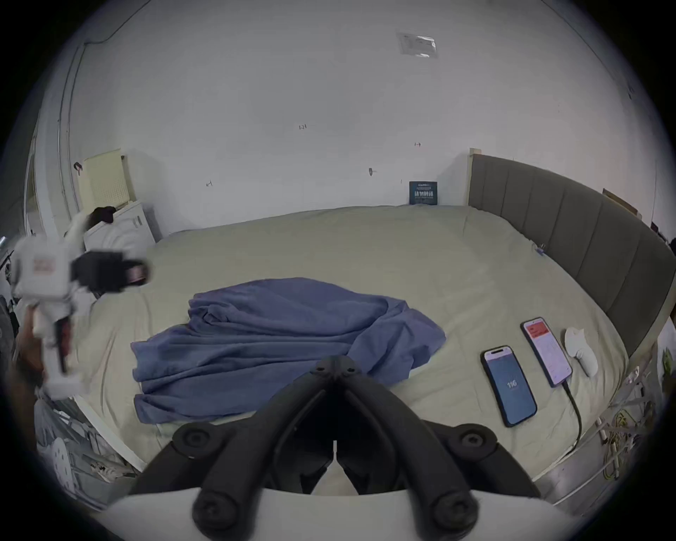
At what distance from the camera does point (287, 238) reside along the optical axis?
742mm

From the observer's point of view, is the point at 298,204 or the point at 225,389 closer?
the point at 225,389

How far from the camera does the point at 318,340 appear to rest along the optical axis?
0.330 metres

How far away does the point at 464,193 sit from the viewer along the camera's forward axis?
1.020m

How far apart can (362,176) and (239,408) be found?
1094 millimetres

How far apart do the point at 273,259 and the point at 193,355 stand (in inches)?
15.18

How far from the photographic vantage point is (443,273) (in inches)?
18.56

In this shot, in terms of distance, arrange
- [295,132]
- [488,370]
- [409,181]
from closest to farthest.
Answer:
[488,370] < [295,132] < [409,181]

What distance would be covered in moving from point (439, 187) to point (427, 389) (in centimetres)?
111.8

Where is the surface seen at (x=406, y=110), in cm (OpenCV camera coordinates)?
(36.0, -84.4, 79.4)

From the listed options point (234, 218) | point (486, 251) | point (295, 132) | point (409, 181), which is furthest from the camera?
point (234, 218)

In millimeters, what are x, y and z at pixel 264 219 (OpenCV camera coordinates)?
(-395, -274, 1008)

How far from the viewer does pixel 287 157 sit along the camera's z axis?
3.110ft

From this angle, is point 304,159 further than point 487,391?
Yes

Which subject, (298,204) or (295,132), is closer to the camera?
(295,132)

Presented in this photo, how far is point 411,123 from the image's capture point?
832 millimetres

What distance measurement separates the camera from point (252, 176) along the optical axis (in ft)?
3.270

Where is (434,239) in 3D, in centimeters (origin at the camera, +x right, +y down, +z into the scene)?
(32.8, -10.8, 62.7)

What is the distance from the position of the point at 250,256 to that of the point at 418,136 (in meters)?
1.025

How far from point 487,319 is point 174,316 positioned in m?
0.755

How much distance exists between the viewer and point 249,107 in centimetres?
77.4

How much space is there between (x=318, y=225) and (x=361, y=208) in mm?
283

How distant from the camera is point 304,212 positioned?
102.4cm
